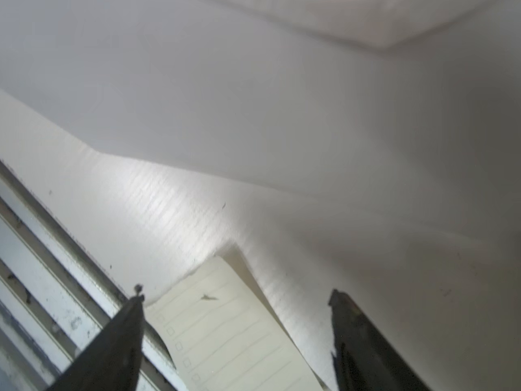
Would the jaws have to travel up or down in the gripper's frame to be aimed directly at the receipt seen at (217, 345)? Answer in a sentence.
In the gripper's own frame, the vertical direction toward the receipt seen at (217, 345) is down.

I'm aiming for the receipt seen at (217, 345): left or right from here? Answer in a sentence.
Relative to my fingers, the receipt seen at (217, 345) is on my left.

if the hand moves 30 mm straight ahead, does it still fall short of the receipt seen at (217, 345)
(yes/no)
Yes.

